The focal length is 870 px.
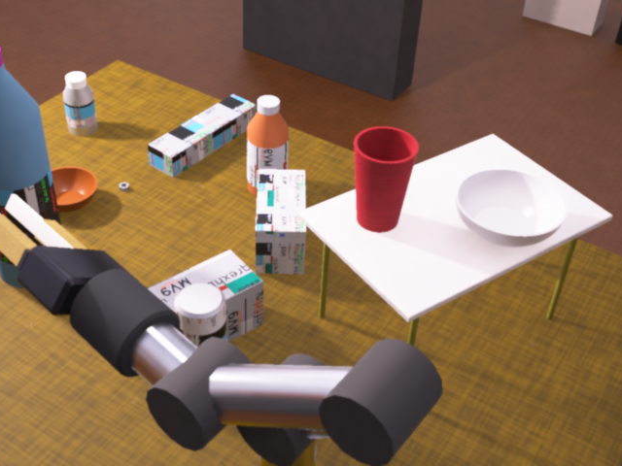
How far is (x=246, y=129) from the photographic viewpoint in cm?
137.9

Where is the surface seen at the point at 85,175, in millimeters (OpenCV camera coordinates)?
(-324, -83, 1235)

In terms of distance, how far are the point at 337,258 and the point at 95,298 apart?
1.495ft

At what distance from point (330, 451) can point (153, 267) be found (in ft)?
1.18

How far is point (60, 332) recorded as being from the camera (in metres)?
1.03

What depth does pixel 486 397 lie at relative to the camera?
3.243 feet

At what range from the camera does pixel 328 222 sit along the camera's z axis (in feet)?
3.13

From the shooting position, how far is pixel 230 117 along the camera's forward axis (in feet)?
4.39

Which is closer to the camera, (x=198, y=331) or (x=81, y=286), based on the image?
(x=81, y=286)

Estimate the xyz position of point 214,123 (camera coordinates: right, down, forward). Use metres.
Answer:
(-0.148, -0.168, 1.325)

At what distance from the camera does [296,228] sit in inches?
42.78

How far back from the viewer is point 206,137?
4.270 ft

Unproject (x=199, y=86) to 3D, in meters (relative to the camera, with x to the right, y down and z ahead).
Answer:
(-0.349, -0.459, 2.714)

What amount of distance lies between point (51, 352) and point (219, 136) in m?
0.46

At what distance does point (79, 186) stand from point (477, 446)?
665mm

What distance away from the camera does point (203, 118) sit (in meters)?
1.33

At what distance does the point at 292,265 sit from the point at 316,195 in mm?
174

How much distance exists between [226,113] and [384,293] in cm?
57.6

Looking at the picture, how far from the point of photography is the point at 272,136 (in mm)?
1186
